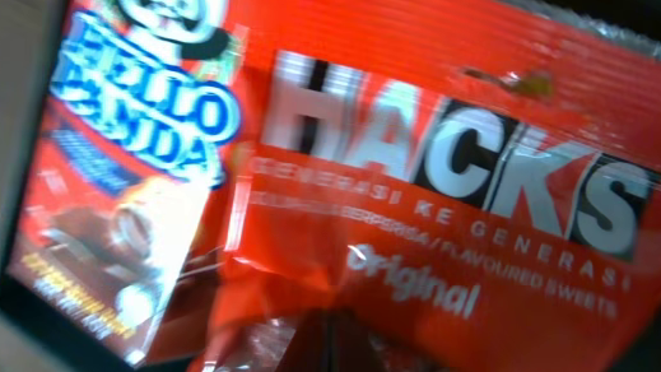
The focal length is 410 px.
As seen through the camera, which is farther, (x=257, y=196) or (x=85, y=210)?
(x=85, y=210)

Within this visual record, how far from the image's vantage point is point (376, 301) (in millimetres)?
92

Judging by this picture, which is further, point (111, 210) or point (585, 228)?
point (111, 210)

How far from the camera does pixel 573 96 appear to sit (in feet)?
0.277

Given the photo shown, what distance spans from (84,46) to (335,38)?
70 millimetres

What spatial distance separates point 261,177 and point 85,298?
0.245ft

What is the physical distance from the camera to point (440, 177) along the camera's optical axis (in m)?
0.090

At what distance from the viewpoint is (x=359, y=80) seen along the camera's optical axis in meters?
0.089

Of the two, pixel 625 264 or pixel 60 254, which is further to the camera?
pixel 60 254

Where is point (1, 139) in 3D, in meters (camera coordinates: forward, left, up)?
(0.246, 0.200, 0.028)

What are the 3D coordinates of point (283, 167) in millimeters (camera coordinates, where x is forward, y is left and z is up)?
(95, 11, 4)

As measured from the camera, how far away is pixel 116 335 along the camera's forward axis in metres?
0.123

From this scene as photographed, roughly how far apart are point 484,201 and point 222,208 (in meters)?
0.064

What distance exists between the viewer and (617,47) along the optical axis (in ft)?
0.269

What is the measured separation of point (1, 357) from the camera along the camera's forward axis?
281 mm

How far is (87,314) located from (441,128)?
118mm

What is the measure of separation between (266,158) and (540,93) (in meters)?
0.060

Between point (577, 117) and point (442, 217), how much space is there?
0.034m

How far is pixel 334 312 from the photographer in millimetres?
88

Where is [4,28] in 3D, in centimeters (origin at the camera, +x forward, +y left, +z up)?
(23.0, 18.6, 9.0)

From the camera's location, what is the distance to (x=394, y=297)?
0.092 m
